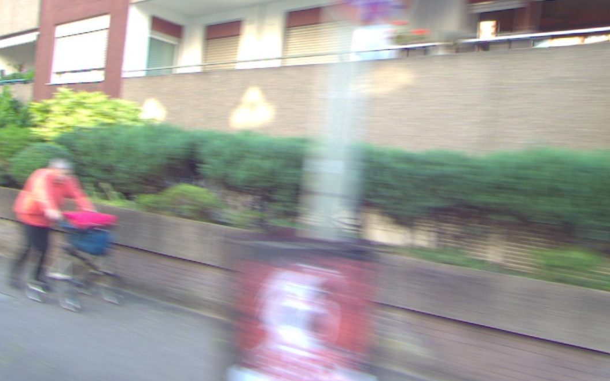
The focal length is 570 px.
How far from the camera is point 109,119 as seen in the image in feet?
28.0

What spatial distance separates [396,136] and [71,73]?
1051 cm

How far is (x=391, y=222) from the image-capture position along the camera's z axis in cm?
488

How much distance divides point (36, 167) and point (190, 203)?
2507 millimetres

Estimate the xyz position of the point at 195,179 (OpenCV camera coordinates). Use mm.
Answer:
(-1358, -126, 7260)

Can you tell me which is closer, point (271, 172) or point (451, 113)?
point (271, 172)

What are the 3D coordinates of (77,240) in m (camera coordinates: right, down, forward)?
(-2.27, 0.49, 5.90)

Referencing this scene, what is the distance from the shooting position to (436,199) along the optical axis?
15.2ft

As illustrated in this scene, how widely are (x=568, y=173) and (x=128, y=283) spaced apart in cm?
488

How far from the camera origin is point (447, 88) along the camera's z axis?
6.69m

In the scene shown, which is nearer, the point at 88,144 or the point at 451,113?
the point at 451,113

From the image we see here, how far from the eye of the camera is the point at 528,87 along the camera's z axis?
598cm

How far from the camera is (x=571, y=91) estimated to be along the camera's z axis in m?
5.66

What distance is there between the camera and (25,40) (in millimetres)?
16657

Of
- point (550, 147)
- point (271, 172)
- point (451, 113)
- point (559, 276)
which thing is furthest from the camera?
point (451, 113)

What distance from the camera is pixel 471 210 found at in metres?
4.51

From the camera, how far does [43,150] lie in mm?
7562

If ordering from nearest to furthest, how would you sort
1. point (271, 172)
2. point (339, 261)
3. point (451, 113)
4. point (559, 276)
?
point (339, 261)
point (559, 276)
point (271, 172)
point (451, 113)

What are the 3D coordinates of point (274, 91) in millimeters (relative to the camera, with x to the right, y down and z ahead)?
(-453, -1472, 8935)

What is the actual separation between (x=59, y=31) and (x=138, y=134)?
960 cm

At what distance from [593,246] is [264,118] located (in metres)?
5.90

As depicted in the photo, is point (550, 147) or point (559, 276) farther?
point (550, 147)

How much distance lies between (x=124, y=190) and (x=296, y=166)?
9.27 ft
